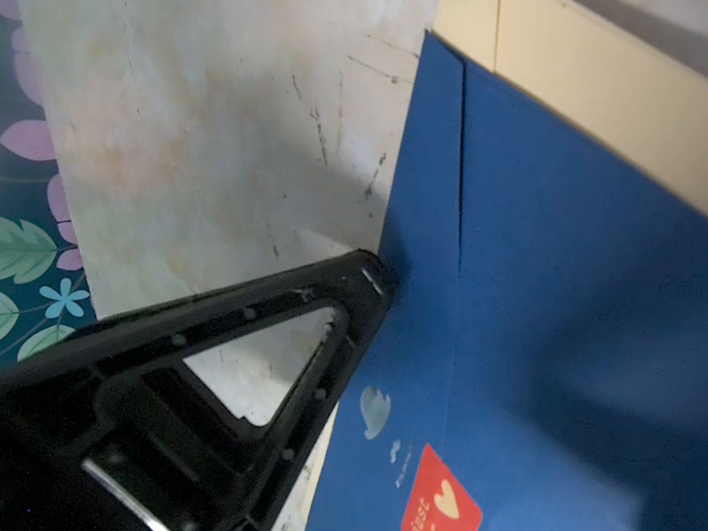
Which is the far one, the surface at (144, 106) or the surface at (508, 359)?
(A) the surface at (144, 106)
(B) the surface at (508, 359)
(A) the surface at (144, 106)
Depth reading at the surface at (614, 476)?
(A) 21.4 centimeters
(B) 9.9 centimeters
(B) 9.9 centimeters
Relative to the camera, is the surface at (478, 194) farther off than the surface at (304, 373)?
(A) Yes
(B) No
(B) No
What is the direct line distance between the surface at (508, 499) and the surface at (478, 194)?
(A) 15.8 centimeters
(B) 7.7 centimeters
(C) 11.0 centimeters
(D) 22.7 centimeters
(B) 7.7 centimeters
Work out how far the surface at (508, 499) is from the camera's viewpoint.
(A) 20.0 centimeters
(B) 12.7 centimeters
(B) 12.7 centimeters
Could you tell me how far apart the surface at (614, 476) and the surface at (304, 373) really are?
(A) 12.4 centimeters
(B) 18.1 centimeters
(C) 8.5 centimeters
(C) 8.5 centimeters
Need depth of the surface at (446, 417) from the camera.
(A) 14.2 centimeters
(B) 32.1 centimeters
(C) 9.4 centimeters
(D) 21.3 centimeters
(A) 14.2 centimeters
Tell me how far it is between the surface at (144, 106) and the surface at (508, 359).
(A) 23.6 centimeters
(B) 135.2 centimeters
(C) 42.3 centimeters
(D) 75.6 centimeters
(A) 23.6 centimeters
